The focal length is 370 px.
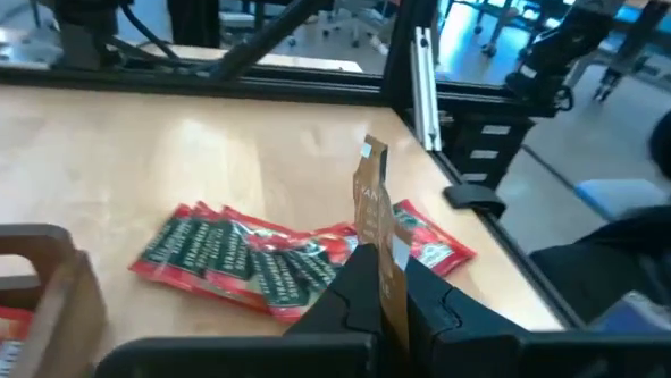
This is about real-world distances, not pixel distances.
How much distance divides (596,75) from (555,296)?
11.800ft

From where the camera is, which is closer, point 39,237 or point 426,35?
point 39,237

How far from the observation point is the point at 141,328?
198 millimetres

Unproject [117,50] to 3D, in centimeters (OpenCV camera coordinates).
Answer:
(-25.1, -15.9, 42.2)

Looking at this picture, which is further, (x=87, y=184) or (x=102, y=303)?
(x=87, y=184)

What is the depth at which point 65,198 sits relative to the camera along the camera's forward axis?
0.268 meters

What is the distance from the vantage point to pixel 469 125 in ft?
1.746

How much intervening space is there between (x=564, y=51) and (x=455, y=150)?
0.631 feet

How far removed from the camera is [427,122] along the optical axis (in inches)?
16.65

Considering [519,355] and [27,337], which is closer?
[519,355]

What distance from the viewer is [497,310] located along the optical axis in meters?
0.246

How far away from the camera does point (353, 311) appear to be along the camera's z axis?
0.065 meters

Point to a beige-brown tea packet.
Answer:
[371, 208]

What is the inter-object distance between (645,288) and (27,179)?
75.5cm

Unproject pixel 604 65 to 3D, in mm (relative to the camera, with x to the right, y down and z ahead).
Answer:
(2172, -999, 2914)

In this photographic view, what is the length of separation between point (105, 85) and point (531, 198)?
76.88 inches

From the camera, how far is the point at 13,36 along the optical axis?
1.435ft

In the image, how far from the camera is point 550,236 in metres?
1.625
